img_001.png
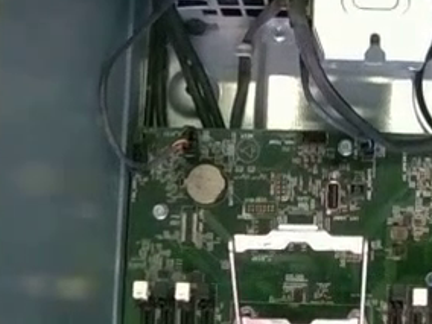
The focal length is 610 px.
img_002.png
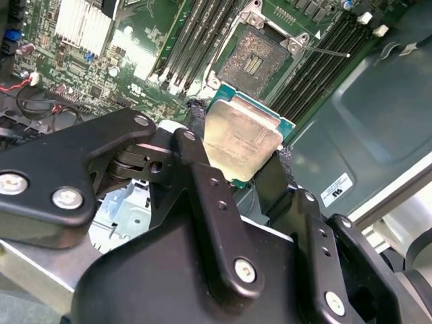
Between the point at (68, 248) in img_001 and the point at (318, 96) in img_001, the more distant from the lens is the point at (318, 96) in img_001.
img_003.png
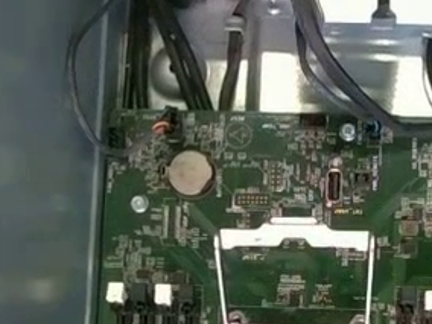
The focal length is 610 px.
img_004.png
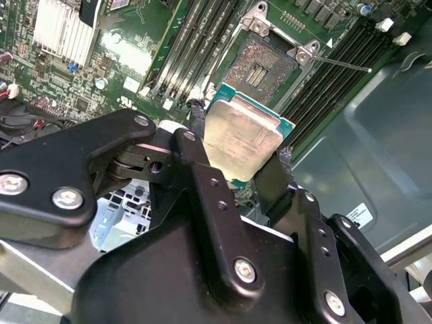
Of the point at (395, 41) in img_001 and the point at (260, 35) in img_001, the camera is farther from the point at (260, 35) in img_001.
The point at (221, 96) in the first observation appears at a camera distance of 13.5 in.
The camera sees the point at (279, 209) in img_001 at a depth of 12.2 in.
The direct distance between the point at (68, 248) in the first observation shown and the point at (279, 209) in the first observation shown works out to 4.2 in.
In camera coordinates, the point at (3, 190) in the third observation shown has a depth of 8.1 in.
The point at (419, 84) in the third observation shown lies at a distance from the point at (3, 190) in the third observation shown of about 7.5 in.
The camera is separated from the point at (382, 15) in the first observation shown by 9.2 in.
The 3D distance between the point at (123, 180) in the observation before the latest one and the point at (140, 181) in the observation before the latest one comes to 0.3 in.
